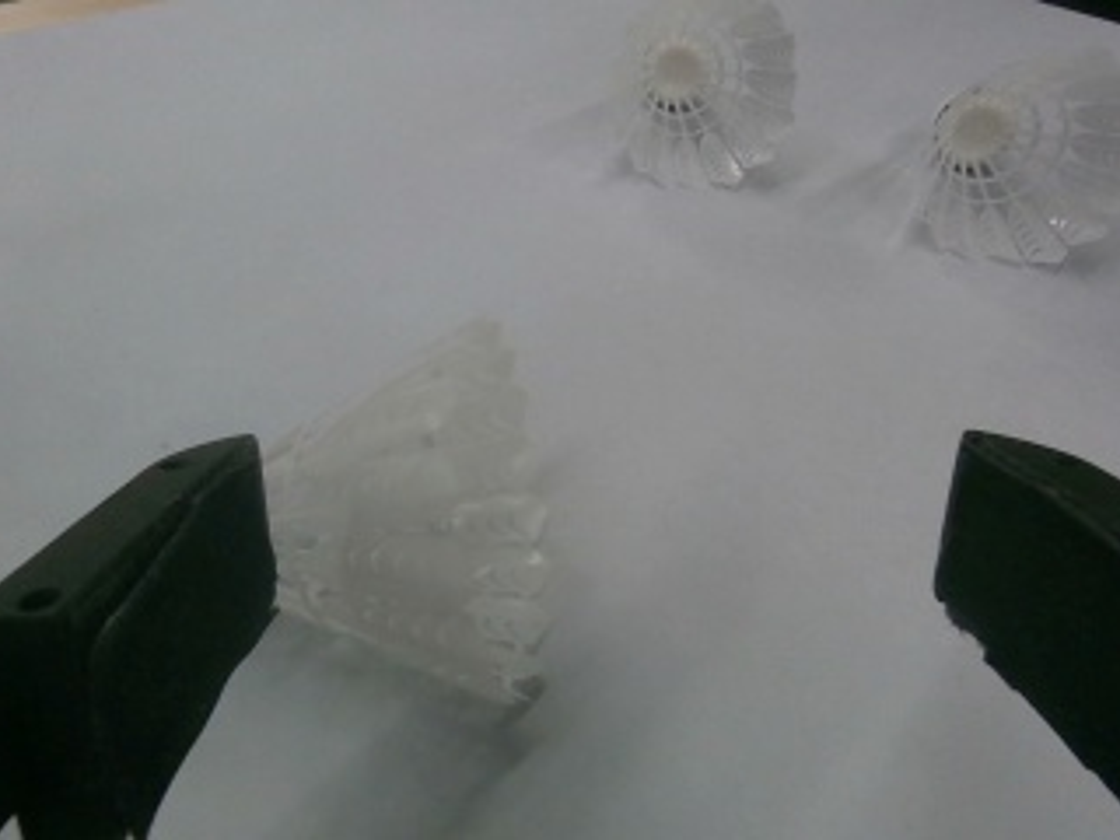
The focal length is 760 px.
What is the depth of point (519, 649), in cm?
14.4
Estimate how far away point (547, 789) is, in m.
0.13
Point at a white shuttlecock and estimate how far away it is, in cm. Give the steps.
Position in the image: (1044, 131)
Edges: (1027, 264), (1059, 60)
Span in the image = sqrt((1059 - 1027)^2 + (264 - 60)^2) = 206 px
Real span ≈ 6.1 cm
Distance from the camera = focal length * real span / span in the image = 760 * 6.1 / 206 = 22.5 cm
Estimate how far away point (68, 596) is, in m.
0.06
